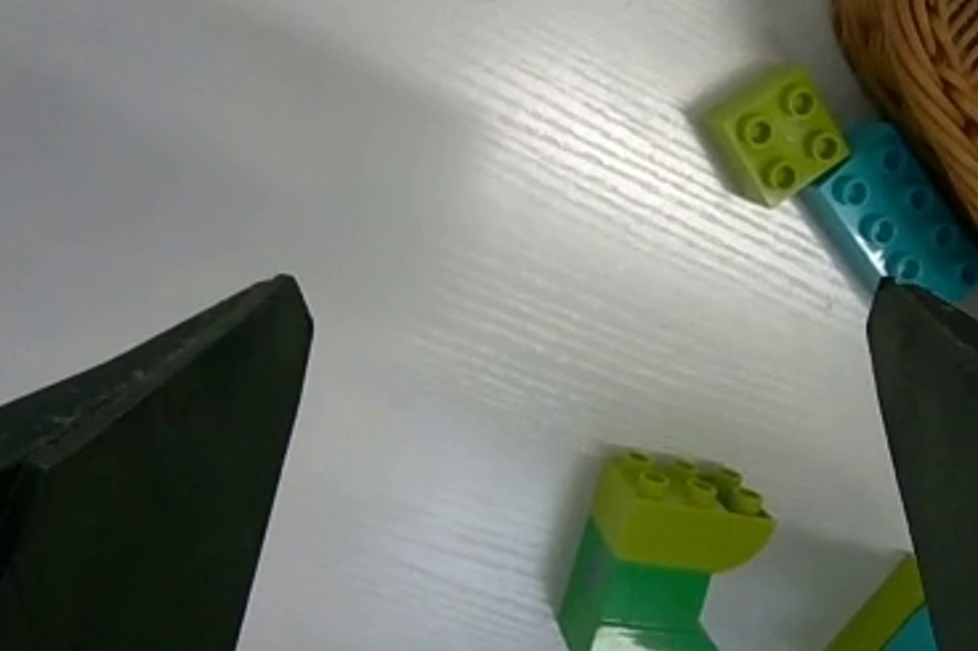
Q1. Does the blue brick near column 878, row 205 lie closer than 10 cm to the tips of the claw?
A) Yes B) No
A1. B

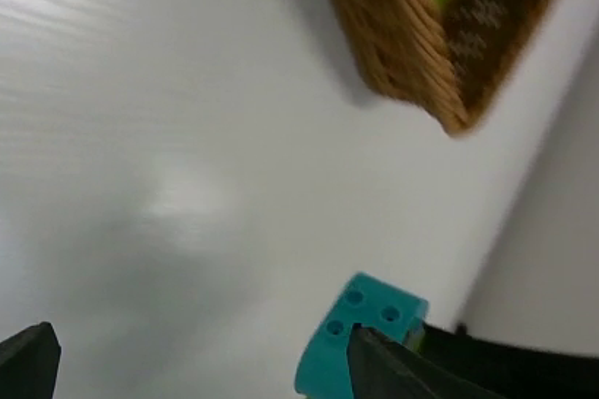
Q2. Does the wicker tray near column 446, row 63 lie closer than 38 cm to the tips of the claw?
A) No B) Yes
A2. B

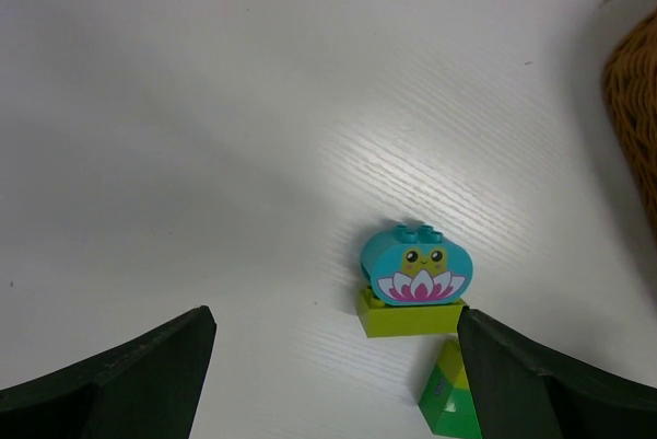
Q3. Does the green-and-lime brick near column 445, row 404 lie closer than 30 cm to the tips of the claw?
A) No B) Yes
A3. B

